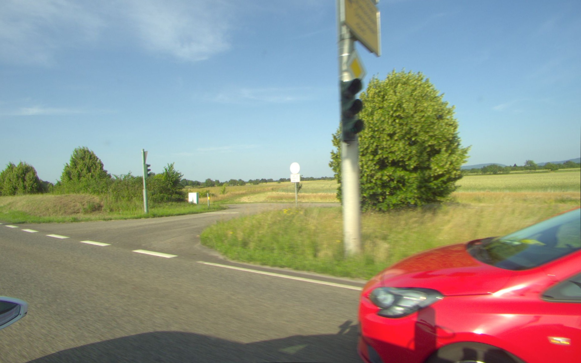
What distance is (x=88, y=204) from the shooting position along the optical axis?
70.4ft

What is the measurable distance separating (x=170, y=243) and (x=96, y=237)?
3.57m

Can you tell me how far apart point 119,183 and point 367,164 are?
70.3ft

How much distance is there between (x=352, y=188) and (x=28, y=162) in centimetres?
5392

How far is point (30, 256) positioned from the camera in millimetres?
7245

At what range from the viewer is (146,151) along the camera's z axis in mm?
18938

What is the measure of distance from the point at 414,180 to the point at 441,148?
2.90 m

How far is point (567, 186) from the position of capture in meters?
34.9

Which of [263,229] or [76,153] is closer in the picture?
[263,229]

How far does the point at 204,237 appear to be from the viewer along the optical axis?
28.4ft

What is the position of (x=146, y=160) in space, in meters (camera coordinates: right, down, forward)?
(-9.22, -1.66, 18.97)

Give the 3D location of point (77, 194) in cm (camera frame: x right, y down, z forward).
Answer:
(-1662, 55, 2321)

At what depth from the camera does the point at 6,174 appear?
51668mm

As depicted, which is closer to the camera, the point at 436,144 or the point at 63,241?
the point at 63,241

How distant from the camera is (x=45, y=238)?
33.5 ft

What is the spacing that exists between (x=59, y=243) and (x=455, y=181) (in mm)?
16367

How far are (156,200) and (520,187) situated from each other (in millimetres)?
42636

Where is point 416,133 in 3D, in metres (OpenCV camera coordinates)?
(5.66, -2.31, 13.40)

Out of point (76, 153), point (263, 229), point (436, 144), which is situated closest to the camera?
point (263, 229)

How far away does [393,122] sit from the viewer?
13.9 metres

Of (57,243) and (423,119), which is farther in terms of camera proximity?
(423,119)

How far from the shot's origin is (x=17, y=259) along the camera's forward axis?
6897mm

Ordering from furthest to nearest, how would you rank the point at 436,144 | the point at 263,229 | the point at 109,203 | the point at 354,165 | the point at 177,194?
the point at 177,194 > the point at 109,203 > the point at 436,144 > the point at 263,229 > the point at 354,165
